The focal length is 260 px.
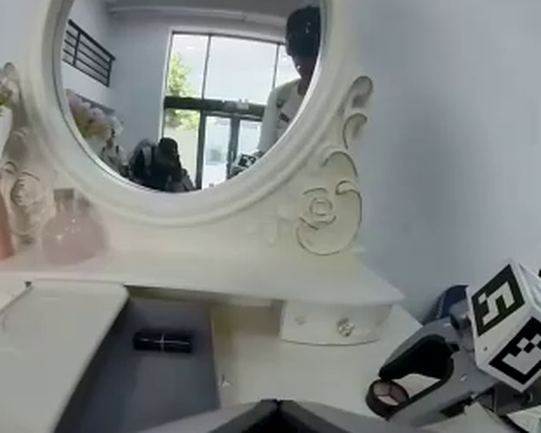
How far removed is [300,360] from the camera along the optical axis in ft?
1.025

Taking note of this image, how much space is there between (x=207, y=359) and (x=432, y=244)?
506 mm

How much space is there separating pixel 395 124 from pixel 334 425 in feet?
1.621

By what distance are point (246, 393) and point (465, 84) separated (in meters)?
0.674

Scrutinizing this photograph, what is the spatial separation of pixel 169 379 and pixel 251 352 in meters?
0.118

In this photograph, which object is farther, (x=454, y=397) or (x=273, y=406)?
(x=454, y=397)

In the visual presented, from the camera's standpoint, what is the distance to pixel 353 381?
10.95 inches

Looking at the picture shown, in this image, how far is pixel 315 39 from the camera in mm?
412

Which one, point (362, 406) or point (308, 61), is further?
point (308, 61)

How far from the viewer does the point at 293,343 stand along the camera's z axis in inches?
13.72

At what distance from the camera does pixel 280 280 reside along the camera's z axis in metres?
0.361

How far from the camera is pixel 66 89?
0.396 m

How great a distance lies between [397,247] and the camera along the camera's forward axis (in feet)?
1.655

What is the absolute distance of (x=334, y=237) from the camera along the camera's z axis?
44.5 cm

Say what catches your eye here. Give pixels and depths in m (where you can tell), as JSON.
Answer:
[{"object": "oval mirror", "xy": [199, 56]}, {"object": "box", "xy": [122, 386], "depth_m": 0.213}]

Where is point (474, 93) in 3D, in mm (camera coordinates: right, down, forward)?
(417, -281, 466)

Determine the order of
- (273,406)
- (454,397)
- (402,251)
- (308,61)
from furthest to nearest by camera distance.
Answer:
(402,251) → (308,61) → (454,397) → (273,406)

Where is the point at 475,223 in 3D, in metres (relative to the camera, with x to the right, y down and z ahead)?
(0.478, -0.005, 0.528)
